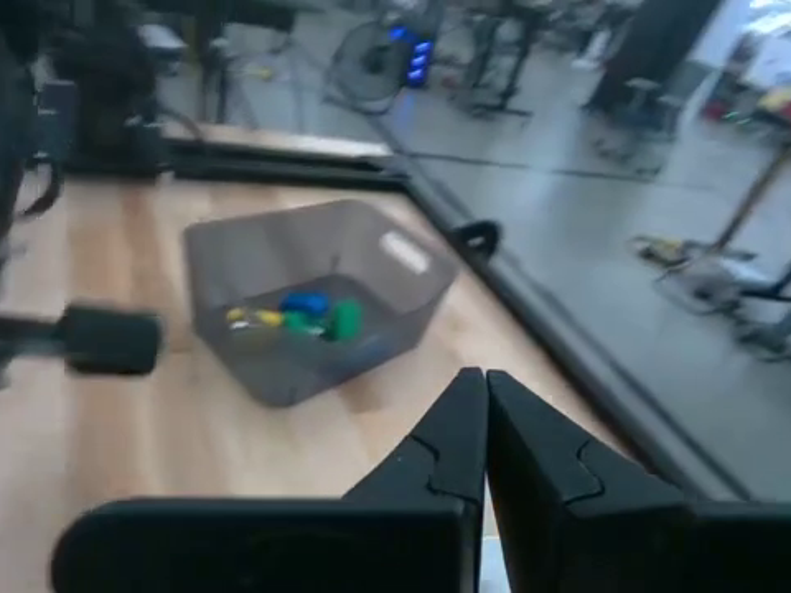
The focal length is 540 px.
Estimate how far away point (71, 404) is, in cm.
33.9
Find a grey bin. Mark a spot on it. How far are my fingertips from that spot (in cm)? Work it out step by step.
Where the fingertips would meet: pixel (484, 391), depth: about 10.9 cm
Grey bin: pixel (328, 247), depth: about 52.7 cm
Forward = object depth - fingertip depth = 52.7 - 10.9 = 41.8 cm
Right of the fingertips: about -11.2 cm
Down from the fingertips: about -6.9 cm
Straight-line distance = sqrt(forward^2 + right^2 + down^2) = sqrt(41.8^2 + (-11.2)^2 + (-6.9)^2) = 43.8 cm
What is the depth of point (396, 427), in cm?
40.9
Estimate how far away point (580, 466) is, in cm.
6.5
